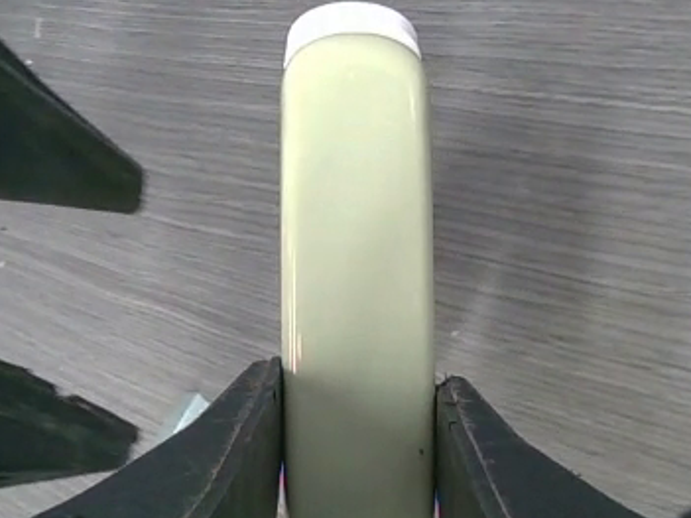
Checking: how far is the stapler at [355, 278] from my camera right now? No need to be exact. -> Looks like 5 in.
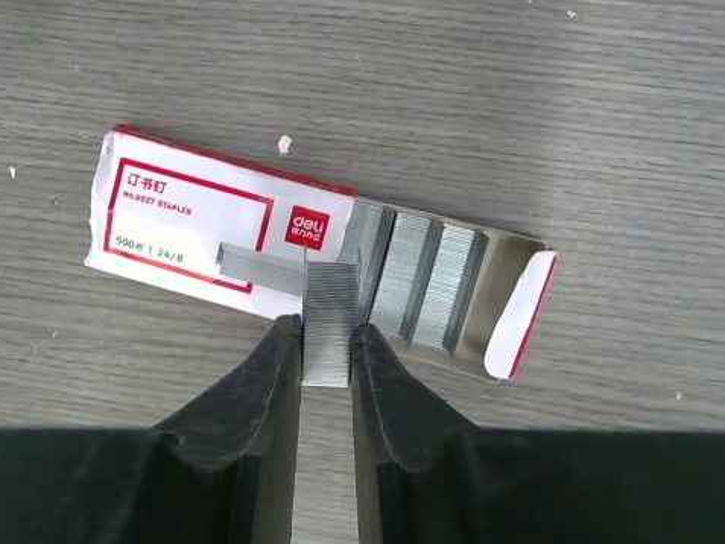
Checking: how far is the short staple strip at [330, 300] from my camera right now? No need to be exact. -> Looks like 5 in.
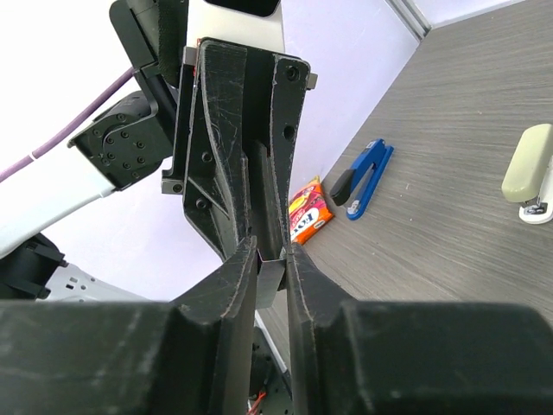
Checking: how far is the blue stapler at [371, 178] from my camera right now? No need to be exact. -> Looks like 23 in.
